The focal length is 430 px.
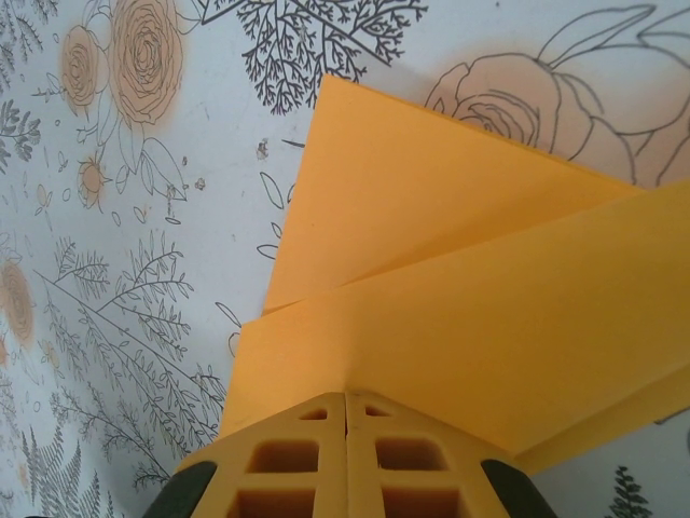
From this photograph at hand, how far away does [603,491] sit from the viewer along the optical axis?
0.216 feet

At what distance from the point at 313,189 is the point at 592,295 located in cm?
5.5

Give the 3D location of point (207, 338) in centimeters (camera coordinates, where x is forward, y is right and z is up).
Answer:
(12.4, -4.0, -2.3)

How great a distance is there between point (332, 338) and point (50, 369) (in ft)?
0.62

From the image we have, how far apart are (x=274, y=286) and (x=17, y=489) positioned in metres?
0.30

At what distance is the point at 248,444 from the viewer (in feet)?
0.23

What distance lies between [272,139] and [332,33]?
0.086 ft

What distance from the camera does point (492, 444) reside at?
7.3cm

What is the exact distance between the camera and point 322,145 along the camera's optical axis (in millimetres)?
86

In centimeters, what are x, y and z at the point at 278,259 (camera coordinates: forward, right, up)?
(9.9, -1.6, 0.0)

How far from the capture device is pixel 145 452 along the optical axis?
15.8 cm

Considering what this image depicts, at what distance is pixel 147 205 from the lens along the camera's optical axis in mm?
133

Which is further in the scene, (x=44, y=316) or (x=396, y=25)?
(x=44, y=316)

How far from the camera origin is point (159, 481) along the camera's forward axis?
6.11 inches

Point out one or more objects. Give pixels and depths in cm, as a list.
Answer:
- paper [453, 215]: 7.2 cm

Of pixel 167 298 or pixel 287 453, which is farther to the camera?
pixel 167 298

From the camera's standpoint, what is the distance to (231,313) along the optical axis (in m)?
0.12

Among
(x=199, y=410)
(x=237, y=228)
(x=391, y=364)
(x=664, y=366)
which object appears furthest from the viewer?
(x=199, y=410)
